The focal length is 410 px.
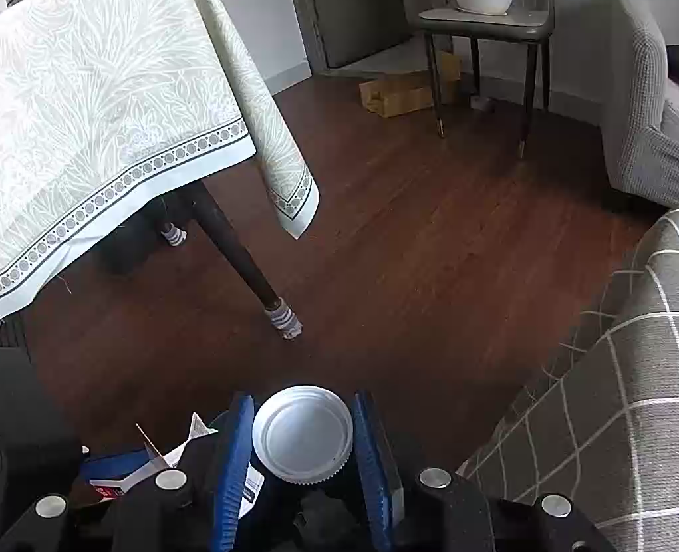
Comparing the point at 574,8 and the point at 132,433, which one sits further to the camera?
the point at 574,8

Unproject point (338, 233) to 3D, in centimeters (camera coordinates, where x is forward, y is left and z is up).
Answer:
(104.2, 0.1, 10.8)

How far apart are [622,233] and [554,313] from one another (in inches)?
14.80

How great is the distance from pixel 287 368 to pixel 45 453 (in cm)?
69.0

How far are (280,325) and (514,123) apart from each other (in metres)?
1.170

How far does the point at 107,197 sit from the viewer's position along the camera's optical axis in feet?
1.278

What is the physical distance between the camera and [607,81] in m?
0.893

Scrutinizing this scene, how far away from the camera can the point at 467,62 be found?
148.8 centimetres

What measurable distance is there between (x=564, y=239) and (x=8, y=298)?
1075 millimetres

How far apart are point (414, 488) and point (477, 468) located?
18.8 centimetres

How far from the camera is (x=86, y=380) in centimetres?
81.5

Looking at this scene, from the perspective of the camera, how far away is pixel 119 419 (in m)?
0.727

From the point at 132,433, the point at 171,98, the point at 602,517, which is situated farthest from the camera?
the point at 132,433

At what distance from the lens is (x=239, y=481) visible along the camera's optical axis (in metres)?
0.083

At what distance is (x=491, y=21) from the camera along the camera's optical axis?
961 mm

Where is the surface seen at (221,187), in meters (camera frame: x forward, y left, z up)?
(1.329, 0.395, 0.303)

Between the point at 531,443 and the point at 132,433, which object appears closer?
the point at 531,443

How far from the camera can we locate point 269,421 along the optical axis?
123 mm

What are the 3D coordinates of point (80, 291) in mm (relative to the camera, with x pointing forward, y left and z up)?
(1063, 781, -40)

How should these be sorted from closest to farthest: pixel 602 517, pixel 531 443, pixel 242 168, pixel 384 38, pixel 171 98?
1. pixel 602 517
2. pixel 531 443
3. pixel 171 98
4. pixel 242 168
5. pixel 384 38

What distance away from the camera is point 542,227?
94.1 cm

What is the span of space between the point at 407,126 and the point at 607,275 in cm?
91.4

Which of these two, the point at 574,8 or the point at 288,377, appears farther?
the point at 574,8
